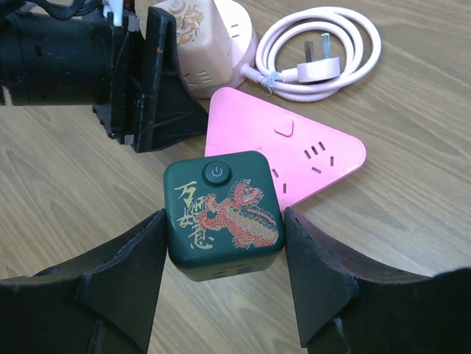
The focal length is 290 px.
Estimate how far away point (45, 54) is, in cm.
16.8
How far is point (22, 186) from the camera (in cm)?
36.5
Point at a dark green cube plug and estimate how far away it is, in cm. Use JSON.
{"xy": [226, 226], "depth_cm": 13.7}
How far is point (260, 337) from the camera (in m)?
0.237
